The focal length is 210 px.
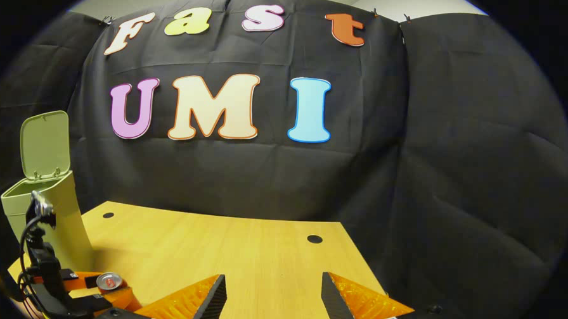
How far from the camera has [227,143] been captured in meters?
0.77

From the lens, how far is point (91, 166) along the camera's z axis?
705 mm

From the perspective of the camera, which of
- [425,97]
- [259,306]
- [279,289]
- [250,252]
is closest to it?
[259,306]

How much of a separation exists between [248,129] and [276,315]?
0.68 m

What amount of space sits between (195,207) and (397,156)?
0.89 m

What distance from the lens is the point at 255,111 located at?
30.28 inches

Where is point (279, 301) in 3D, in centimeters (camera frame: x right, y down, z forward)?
(-0.3, 33.8, 34.6)

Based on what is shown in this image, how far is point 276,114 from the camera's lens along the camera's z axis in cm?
77.6

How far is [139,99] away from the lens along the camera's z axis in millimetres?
708

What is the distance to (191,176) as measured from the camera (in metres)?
0.77

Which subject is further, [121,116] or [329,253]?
[121,116]

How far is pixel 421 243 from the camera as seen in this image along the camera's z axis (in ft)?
2.07

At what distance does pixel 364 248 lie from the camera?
33.42 inches

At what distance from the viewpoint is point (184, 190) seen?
0.77 m

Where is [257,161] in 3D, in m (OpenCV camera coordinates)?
(-0.097, 0.005, 0.782)

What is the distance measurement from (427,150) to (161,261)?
3.251 feet

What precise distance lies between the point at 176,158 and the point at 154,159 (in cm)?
10.6

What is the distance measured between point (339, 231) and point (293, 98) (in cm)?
60.3

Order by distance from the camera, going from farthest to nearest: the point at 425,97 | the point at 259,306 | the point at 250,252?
the point at 425,97, the point at 250,252, the point at 259,306

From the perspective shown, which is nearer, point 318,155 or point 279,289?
point 279,289

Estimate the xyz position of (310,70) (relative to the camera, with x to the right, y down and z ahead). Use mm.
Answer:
(112, -415, 776)

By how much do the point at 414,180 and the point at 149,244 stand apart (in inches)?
38.97

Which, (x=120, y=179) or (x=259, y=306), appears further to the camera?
(x=120, y=179)
